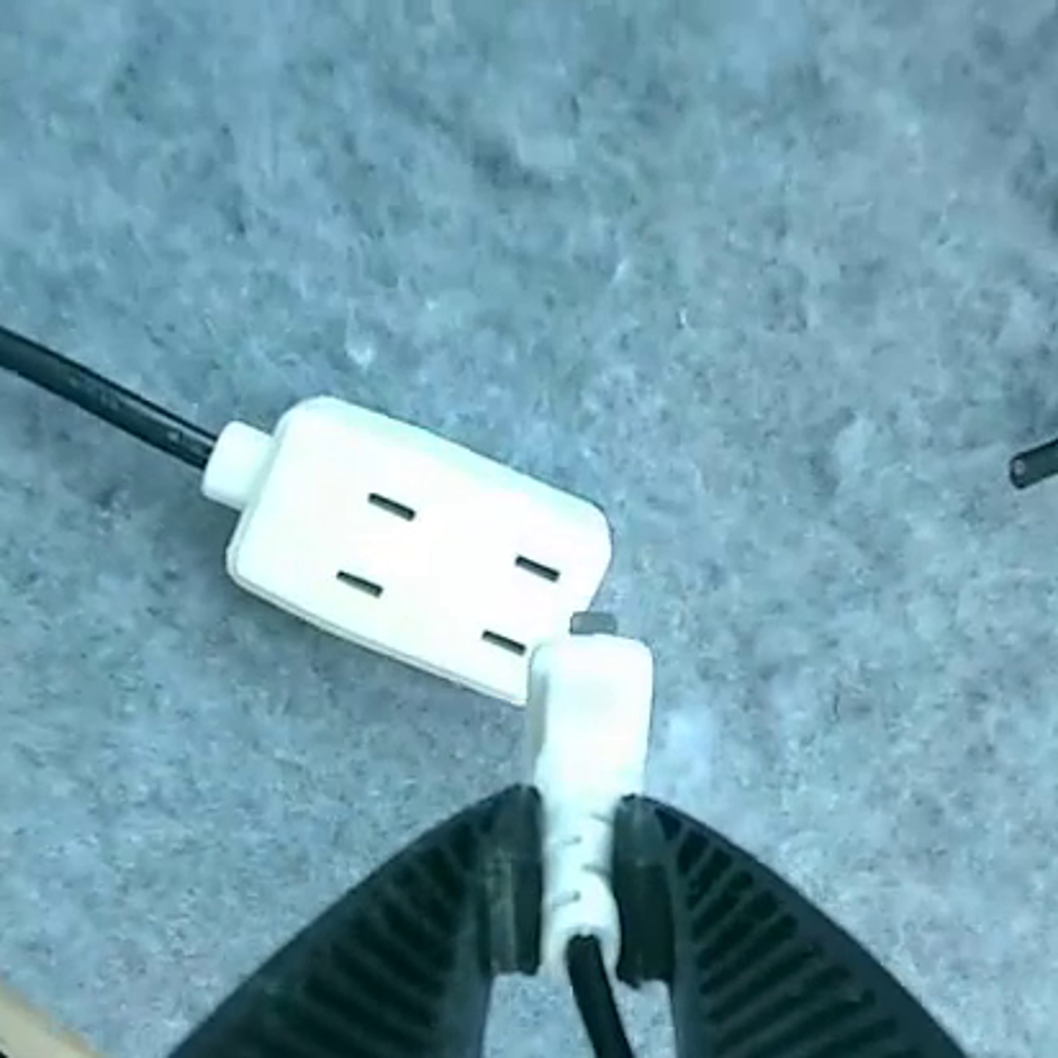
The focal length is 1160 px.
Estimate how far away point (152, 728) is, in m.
0.193
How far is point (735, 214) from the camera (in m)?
0.172
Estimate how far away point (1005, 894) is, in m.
0.205
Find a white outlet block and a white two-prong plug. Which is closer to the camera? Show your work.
White outlet block: pixel (417, 548), depth ~ 16.7 cm
White two-prong plug: pixel (586, 720), depth ~ 13.4 cm
Depths: 13.4 < 16.7
Answer: white two-prong plug
